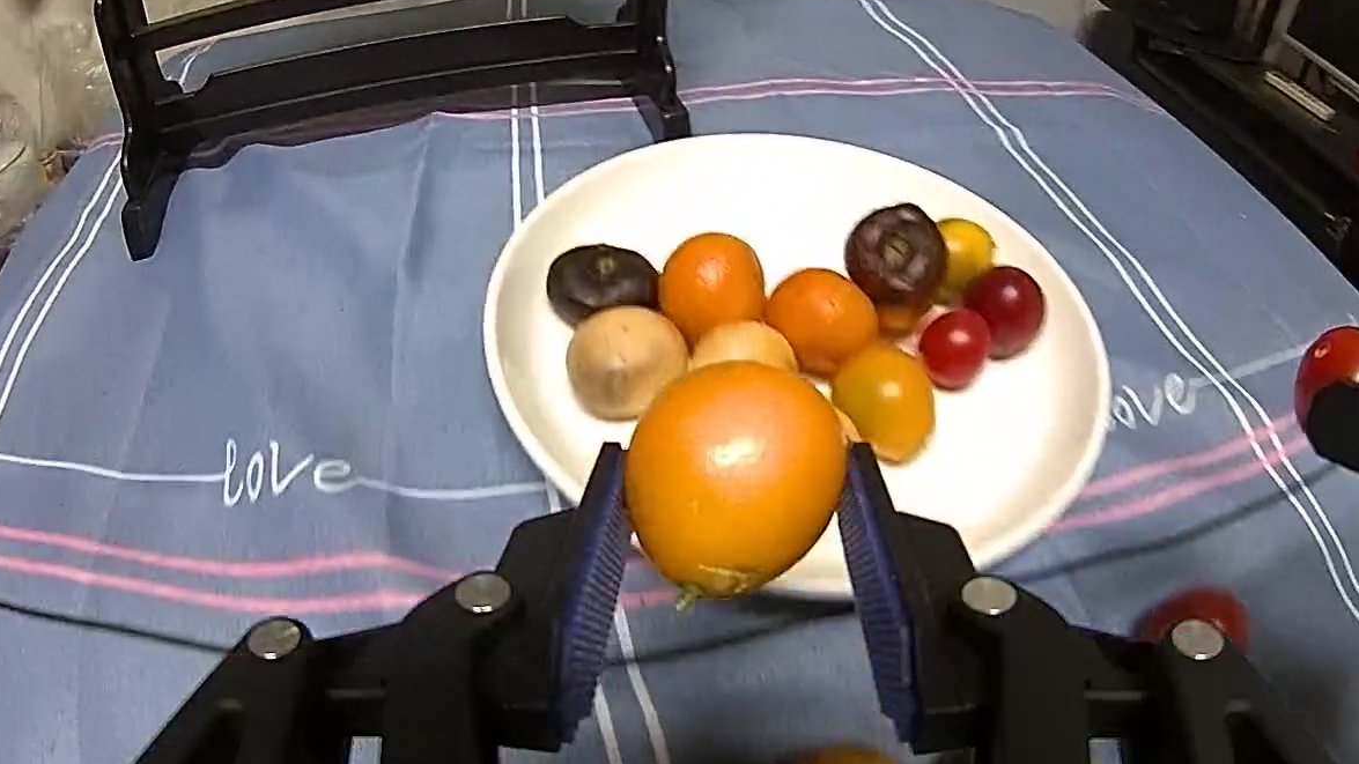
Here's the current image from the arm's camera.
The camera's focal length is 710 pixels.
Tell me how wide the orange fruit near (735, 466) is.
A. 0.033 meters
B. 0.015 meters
A. 0.033 meters
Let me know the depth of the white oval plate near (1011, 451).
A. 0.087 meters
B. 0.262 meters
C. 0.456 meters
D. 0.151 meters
B. 0.262 meters
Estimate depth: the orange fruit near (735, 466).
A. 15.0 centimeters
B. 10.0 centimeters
B. 10.0 centimeters
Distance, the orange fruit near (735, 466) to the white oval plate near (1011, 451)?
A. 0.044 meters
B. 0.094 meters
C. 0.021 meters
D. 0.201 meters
D. 0.201 meters
